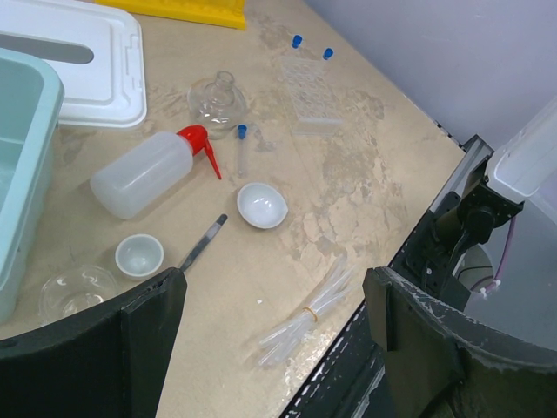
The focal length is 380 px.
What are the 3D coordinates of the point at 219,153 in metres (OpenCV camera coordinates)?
(-0.079, -0.075, 0.515)

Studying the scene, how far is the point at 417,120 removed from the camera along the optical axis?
0.71 metres

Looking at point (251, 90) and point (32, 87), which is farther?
point (251, 90)

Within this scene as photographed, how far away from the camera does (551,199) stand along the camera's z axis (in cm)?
71.3

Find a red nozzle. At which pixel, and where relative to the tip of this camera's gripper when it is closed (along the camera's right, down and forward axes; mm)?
(197,138), offset (-100, -113, 316)

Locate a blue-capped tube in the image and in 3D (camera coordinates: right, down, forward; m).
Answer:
(241,148), at (-0.051, -0.085, 0.532)

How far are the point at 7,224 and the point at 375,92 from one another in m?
0.63

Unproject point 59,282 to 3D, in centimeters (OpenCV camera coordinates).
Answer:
(-21.4, 7.2, 37.6)

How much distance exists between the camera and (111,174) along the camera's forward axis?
15.54 inches

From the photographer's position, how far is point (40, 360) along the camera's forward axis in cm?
6.7

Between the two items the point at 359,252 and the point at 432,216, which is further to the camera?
the point at 432,216

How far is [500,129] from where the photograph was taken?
2.318ft

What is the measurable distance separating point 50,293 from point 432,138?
0.65 m

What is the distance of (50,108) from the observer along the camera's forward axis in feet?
0.97

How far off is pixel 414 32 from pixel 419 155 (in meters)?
0.25

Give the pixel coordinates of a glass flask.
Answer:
(219, 97)

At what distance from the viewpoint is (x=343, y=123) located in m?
0.64

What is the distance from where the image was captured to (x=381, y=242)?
0.54m

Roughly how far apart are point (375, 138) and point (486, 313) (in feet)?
1.09

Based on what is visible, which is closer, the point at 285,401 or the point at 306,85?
the point at 285,401
